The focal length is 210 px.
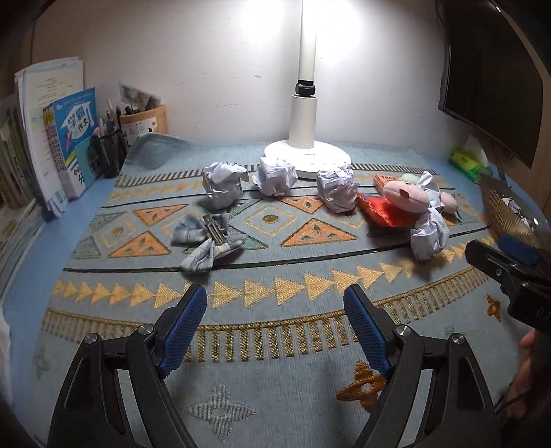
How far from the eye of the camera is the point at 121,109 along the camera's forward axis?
11.93 inches

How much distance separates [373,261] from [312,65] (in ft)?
1.04

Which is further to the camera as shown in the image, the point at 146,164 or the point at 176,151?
the point at 176,151

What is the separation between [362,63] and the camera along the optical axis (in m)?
0.31

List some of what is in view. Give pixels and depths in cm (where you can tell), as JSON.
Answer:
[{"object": "dark monitor", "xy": [489, 86]}, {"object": "orange box", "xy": [383, 179]}, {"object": "mesh pen holder", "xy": [108, 152]}, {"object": "green pack", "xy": [465, 162]}, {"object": "red packet", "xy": [382, 210], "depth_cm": 20.3}, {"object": "metal clip", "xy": [215, 229], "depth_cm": 20.2}]

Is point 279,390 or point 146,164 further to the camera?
point 146,164

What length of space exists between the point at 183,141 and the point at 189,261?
0.29 meters

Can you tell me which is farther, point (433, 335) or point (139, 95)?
point (139, 95)

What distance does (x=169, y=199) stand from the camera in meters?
0.27

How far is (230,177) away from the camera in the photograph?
0.23 metres

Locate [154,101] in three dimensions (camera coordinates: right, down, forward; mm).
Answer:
(-207, -225, 277)

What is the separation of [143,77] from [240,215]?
1.197 feet

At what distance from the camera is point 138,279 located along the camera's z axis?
0.17m

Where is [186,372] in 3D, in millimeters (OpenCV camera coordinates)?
(-60, 97, 113)

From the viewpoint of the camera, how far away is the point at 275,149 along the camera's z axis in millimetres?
357

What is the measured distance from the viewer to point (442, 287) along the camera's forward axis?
162 mm

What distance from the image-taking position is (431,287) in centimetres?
16.4

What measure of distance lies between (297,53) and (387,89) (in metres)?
0.22
